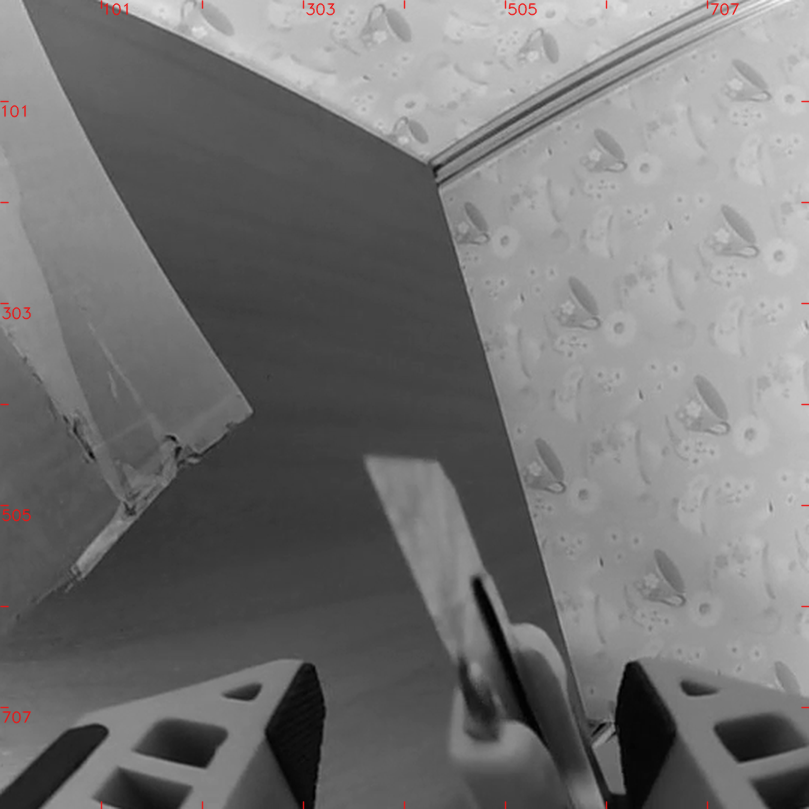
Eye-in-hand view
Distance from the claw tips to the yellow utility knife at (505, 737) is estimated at 0.7 inches.
